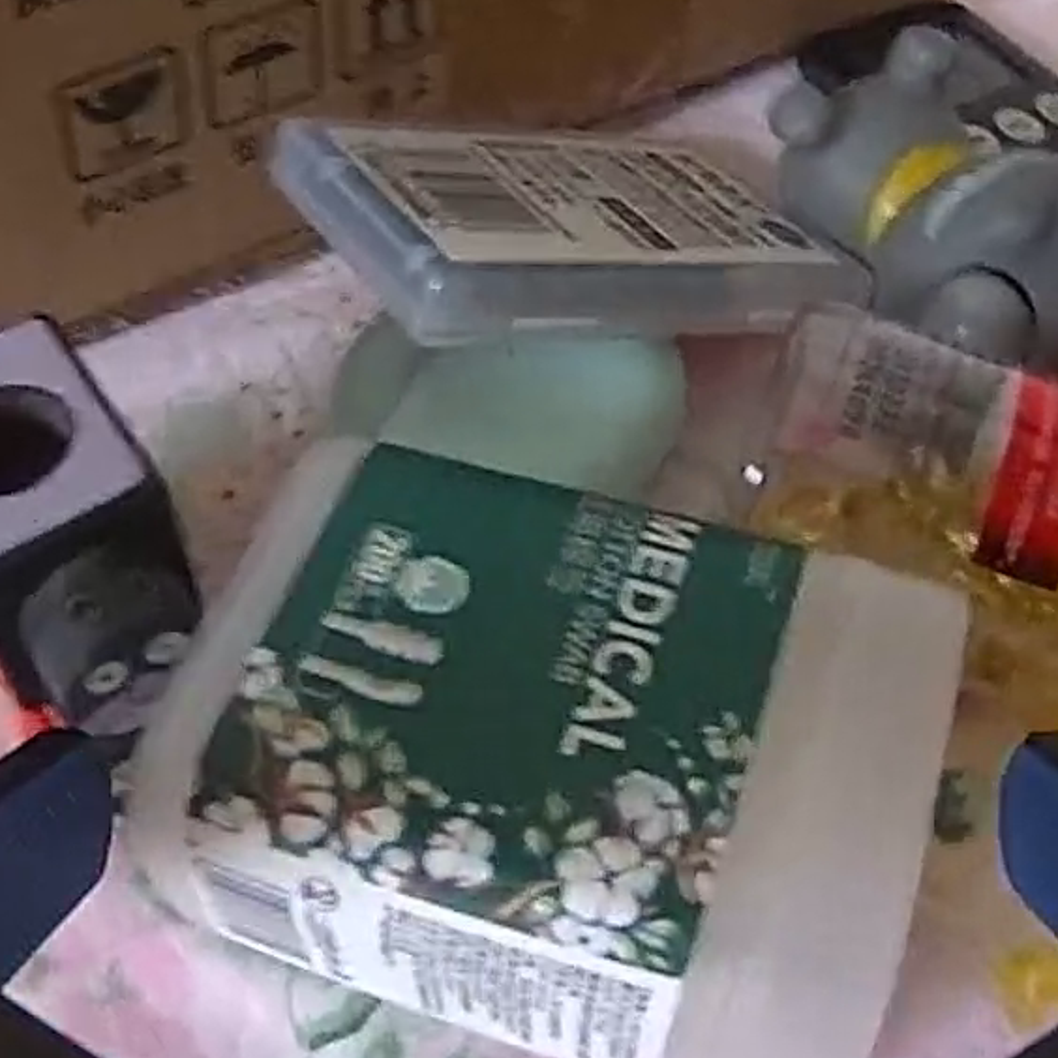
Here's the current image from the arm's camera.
If the arm was aimed at the white medical cotton-swab bottle at column 558, row 713 but stopped at the dark cube at column 29, row 507, on which side of its target did it miss, left or right?
[1] left
[2] right
-> 1
A robot computes the horizontal offset from the dark cube at column 29, row 507 to the white medical cotton-swab bottle at column 558, row 713 in image pixels, with x increasing rightward. Is that offset negative or positive?
[1] positive
[2] negative
-> 1
